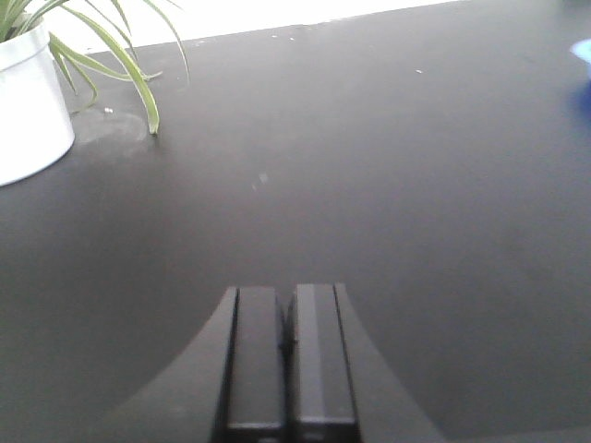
distance from camera to pixel [182, 153]? In metres, please. A rough figure will do.
Approximately 0.47m.

Distance from camera to pixel [257, 187]: does it exceed 0.26m? Return a boolean.
True

I want to know how far pixel [297, 138] is from the camera. In metres, please. A rough figure will do.
Approximately 0.46m.

